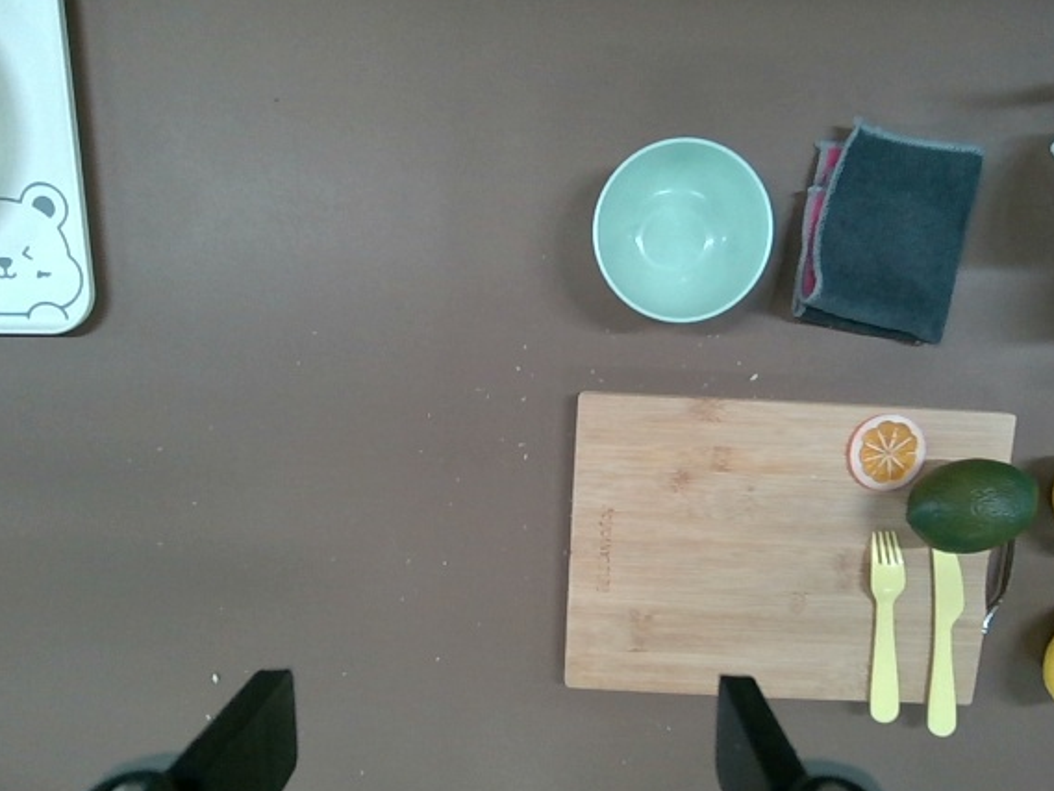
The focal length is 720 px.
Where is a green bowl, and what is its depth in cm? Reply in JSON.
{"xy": [686, 219], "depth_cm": 50.7}
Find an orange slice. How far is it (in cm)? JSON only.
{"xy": [886, 451], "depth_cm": 53.1}
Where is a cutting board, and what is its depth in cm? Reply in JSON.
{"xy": [717, 556], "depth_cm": 55.3}
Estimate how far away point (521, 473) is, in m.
0.558
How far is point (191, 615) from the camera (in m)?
0.584
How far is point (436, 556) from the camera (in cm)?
57.1
